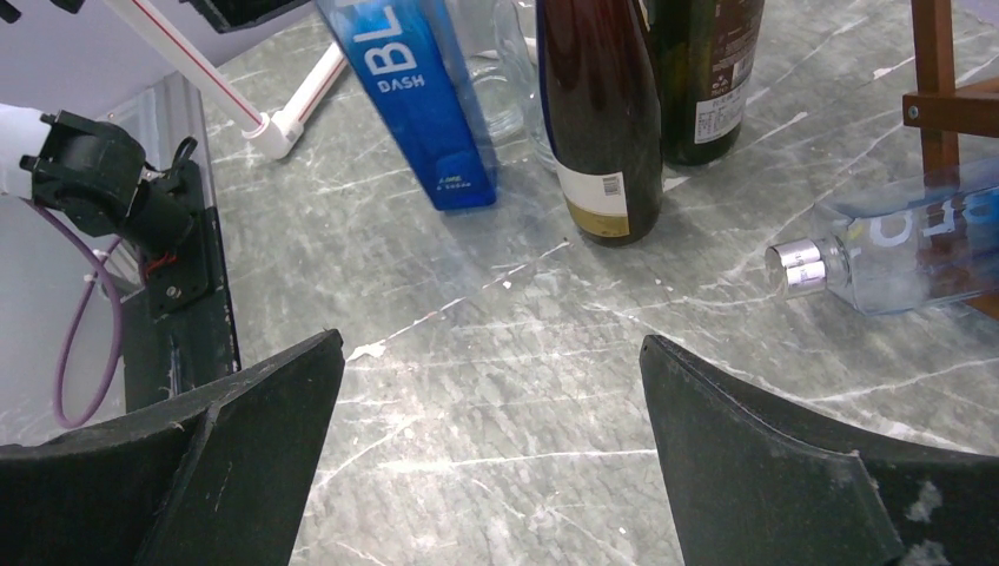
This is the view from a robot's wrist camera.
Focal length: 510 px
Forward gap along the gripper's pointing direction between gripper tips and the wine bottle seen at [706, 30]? 23.3 cm
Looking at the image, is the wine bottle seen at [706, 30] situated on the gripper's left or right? right
